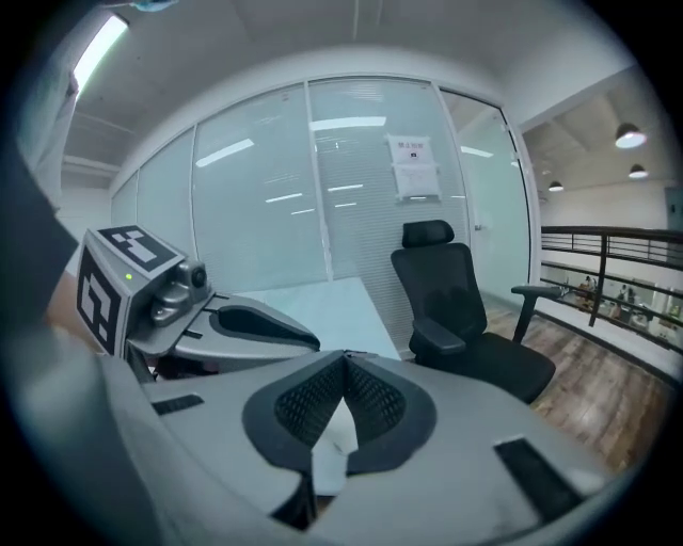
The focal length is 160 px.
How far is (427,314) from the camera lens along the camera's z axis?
0.785 metres

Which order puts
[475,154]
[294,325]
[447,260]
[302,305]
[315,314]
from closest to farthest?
[294,325] < [315,314] < [302,305] < [447,260] < [475,154]

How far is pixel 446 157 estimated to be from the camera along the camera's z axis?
0.956m

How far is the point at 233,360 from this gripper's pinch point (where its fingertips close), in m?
0.066

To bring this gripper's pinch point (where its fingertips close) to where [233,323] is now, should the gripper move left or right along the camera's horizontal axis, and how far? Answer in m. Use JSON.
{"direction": "left", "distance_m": 0.101}

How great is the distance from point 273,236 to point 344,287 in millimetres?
617

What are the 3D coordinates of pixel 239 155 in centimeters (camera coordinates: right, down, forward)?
(-79.4, -87.9, 95.8)

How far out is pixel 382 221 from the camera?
104.9 cm

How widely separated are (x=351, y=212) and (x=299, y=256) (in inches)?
18.28

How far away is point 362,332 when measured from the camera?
1.378 ft

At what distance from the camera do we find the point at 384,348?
336mm

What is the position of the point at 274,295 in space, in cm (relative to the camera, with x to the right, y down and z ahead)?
(-41.1, 16.3, 92.3)

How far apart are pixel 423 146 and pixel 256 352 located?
4.727 feet

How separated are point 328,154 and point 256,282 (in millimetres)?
1055

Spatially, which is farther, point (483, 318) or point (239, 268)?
point (239, 268)

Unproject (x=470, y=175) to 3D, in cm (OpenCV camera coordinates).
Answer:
(104.7, -77.1, 100.4)

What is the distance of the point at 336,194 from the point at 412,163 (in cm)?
59.4

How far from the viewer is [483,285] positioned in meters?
1.229

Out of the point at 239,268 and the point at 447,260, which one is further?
the point at 239,268

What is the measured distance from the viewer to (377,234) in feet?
3.490

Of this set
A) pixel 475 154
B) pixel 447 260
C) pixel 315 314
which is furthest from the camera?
pixel 475 154

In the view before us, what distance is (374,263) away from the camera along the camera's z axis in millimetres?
1098

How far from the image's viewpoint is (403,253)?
91.9cm

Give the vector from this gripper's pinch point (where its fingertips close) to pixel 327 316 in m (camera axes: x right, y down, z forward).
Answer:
(-0.049, 0.115, 0.452)

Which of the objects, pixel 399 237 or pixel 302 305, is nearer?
pixel 302 305

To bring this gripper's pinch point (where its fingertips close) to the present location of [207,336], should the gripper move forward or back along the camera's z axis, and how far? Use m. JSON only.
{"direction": "back", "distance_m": 0.024}

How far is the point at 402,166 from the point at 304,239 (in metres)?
0.857
